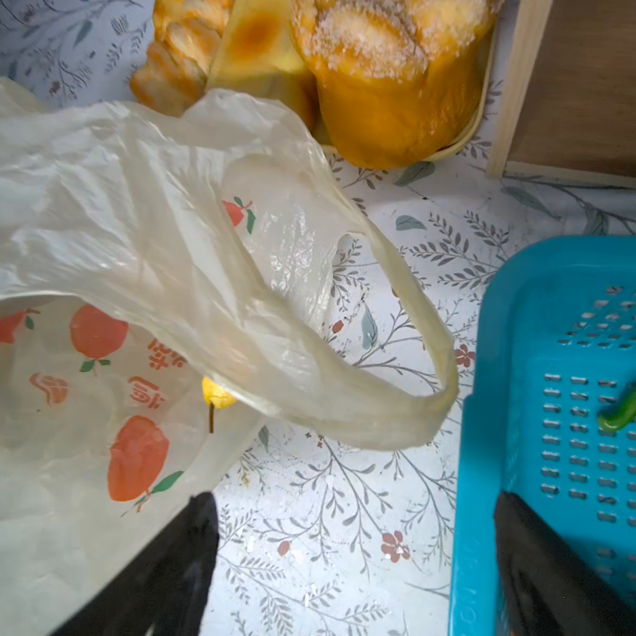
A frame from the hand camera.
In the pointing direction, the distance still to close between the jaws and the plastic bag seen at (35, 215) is 62 mm.
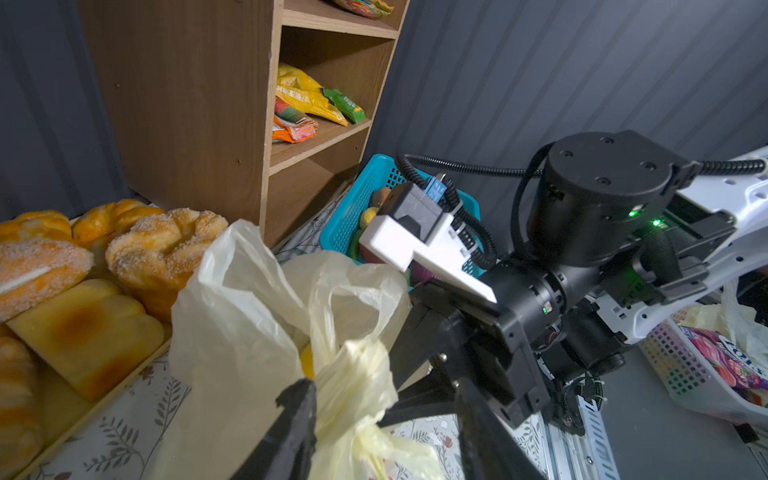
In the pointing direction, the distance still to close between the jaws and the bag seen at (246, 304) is 58 mm.
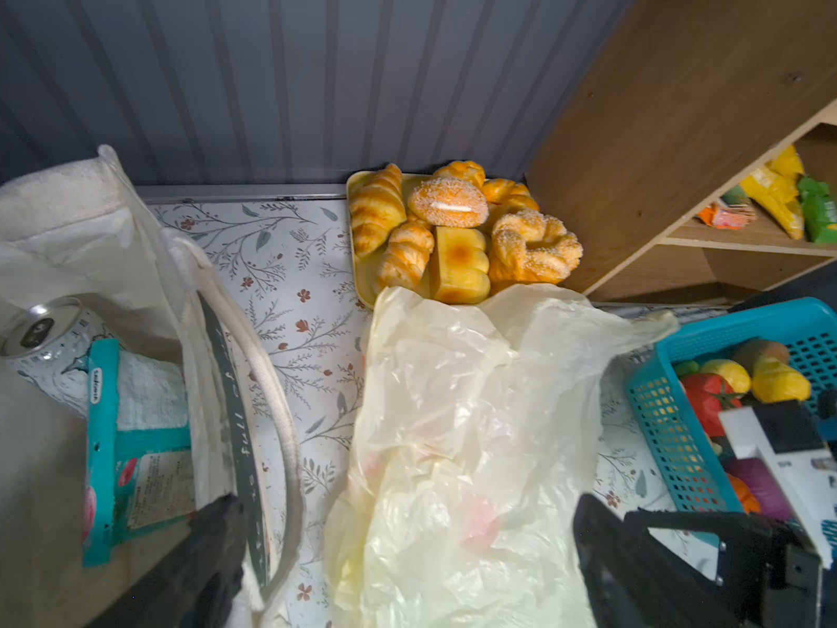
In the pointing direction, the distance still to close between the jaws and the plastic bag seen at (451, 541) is 129 mm.
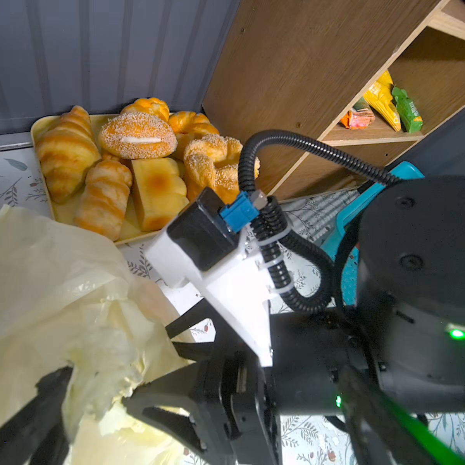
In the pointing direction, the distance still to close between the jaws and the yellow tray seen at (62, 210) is 271 mm.
